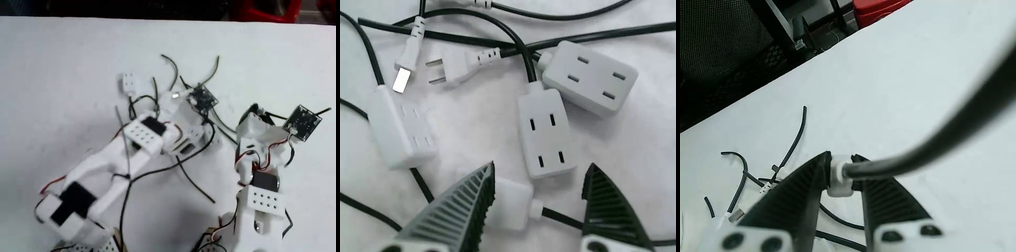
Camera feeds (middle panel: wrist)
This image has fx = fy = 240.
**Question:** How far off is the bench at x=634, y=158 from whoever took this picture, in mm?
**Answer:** In camera coordinates, the bench at x=634, y=158 has a depth of 137 millimetres.

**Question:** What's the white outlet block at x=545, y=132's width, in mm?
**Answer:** In reality, the white outlet block at x=545, y=132 is 27 millimetres wide.

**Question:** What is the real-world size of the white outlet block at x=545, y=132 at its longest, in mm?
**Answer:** The longest visible dimension of the white outlet block at x=545, y=132 is 54 millimetres.

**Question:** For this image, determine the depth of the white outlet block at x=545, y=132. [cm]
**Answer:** From the lens, the white outlet block at x=545, y=132 is about 13.7 centimetres away.

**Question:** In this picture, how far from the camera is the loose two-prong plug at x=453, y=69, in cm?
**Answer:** The loose two-prong plug at x=453, y=69 lies at roughly 14.4 centimetres from the camera.

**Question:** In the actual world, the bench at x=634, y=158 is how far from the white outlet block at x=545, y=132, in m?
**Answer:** As the crow flies, the bench at x=634, y=158 to the white outlet block at x=545, y=132 is 0.053 metres.

